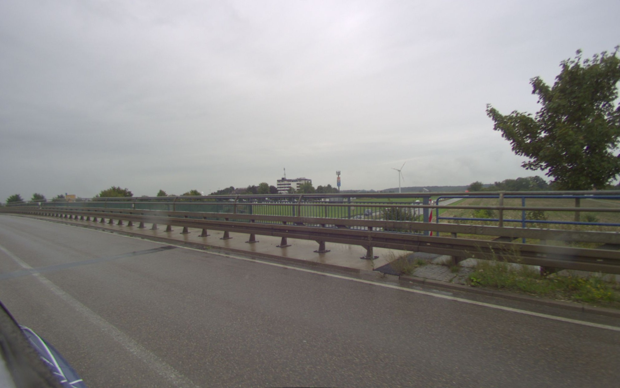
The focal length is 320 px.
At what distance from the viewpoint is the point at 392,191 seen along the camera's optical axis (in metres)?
6.80

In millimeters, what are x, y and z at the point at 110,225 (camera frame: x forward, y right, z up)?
(17007, -10272, -1667)

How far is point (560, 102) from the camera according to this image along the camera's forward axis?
10541 mm

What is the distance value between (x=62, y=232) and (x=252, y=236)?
9.96 m

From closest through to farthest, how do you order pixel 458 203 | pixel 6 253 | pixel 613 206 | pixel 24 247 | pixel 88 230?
pixel 613 206
pixel 458 203
pixel 6 253
pixel 24 247
pixel 88 230

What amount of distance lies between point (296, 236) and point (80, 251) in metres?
6.34

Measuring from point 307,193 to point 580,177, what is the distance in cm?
904

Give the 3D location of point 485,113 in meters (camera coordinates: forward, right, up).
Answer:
(12.78, 7.16, 3.06)

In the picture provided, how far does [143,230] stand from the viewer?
1409 cm

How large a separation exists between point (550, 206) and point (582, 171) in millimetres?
7798

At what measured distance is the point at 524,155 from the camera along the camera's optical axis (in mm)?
13066

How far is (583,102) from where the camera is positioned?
10.5 meters

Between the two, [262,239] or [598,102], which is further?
[598,102]

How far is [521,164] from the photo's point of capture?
12325mm

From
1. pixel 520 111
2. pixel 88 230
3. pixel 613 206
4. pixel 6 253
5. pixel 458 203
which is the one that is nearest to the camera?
pixel 613 206

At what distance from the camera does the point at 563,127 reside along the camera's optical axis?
9939 mm

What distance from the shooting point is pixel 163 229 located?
551 inches

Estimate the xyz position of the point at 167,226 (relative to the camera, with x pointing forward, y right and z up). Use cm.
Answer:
(1311, -562, -133)

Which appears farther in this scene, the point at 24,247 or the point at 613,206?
the point at 24,247

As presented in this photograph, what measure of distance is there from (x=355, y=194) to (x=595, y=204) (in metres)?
4.12

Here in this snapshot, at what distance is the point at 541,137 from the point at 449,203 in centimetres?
810

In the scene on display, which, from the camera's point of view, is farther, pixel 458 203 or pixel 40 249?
pixel 40 249

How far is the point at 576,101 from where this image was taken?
38.1ft
